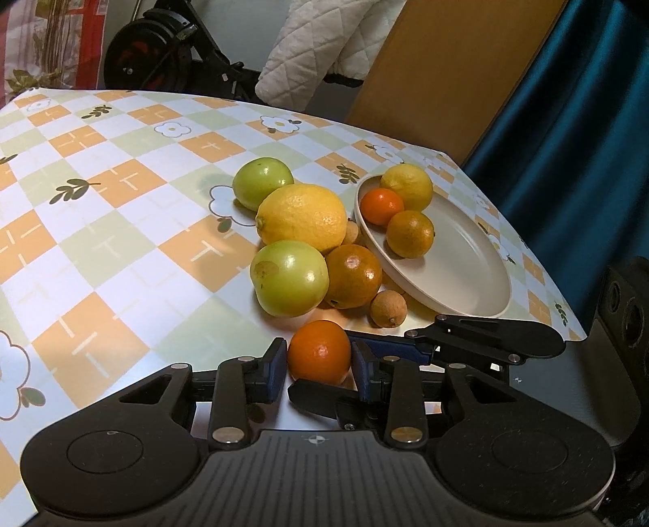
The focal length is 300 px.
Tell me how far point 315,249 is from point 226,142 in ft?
0.68

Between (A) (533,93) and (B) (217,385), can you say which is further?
(A) (533,93)

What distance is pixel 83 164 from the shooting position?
0.21 metres

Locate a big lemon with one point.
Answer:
(302, 219)

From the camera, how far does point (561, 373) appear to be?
0.372 ft

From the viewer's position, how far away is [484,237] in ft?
1.10

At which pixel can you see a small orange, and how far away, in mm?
(319, 345), 147 mm

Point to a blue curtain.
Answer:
(568, 142)

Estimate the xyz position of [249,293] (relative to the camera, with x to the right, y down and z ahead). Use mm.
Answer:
(-45, 12, 196)

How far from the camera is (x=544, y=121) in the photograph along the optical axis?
0.47 meters

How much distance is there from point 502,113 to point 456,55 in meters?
0.18

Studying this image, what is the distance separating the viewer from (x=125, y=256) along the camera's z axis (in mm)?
173

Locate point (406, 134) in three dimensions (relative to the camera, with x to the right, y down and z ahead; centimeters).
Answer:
(21.5, -33.6, 65.4)

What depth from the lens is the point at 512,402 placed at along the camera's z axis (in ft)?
0.21

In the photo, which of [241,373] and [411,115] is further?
[411,115]

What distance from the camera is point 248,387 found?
0.337 feet

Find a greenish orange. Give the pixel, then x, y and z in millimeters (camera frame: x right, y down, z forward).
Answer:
(410, 234), at (79, -34, 249)

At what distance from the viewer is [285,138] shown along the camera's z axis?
36.3cm

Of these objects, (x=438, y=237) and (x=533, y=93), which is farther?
(x=533, y=93)

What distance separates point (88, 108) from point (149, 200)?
23.2 cm

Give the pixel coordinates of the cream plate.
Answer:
(466,276)

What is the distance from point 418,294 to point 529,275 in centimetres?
29.6
